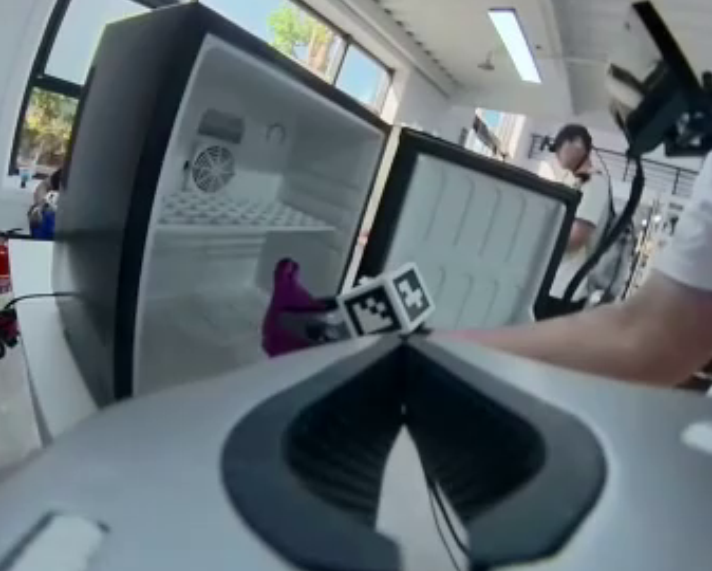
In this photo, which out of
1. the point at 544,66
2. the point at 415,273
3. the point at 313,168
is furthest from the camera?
the point at 544,66

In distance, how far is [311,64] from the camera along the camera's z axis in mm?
2710

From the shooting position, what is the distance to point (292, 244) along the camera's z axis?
24.92 inches

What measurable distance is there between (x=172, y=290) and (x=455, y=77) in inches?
178.35

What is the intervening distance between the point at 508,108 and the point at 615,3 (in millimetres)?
2282

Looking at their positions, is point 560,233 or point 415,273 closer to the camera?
point 415,273

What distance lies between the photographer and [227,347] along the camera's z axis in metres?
0.520

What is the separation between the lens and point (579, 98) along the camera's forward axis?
2.748 m

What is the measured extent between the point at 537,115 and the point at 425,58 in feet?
5.398

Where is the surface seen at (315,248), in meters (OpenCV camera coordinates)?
(-0.077, -0.068, 0.605)

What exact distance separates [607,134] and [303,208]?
4.237m

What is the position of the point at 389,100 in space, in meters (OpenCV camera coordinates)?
(0.385, -2.270, 3.432)

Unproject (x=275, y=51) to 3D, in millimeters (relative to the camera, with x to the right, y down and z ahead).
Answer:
(-88, -223, 254)

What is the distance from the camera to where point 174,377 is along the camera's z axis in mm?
420

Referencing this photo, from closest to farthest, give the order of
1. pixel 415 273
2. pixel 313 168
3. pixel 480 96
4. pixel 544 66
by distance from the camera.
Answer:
pixel 415 273
pixel 313 168
pixel 544 66
pixel 480 96

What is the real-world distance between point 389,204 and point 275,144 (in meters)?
0.253

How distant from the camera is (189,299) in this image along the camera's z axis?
1.927 ft

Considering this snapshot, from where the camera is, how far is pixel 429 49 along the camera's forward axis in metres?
2.987

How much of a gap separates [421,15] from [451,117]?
1723mm

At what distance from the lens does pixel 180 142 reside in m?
0.416

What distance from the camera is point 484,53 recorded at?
8.645ft

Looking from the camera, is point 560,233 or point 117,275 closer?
point 117,275
